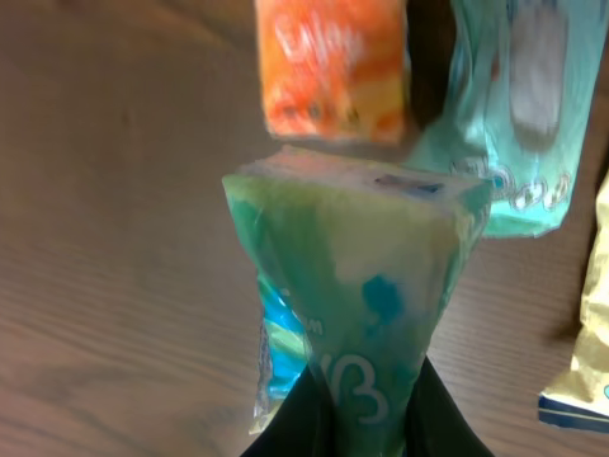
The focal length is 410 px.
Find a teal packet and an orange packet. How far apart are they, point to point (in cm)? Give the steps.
Teal packet: at (358, 229), depth ≈ 7.4 cm
Orange packet: at (329, 39), depth ≈ 13.4 cm
Gap in the image plane ≈ 6.3 cm
Depth gap = 13.4 − 7.4 = 6.0 cm
Distance = √(gap in the image plane² + depth gap²) = √(6.3² + 6.0²) = 8.7 cm
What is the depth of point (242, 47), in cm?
16.7
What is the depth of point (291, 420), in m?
0.07
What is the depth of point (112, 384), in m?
0.24
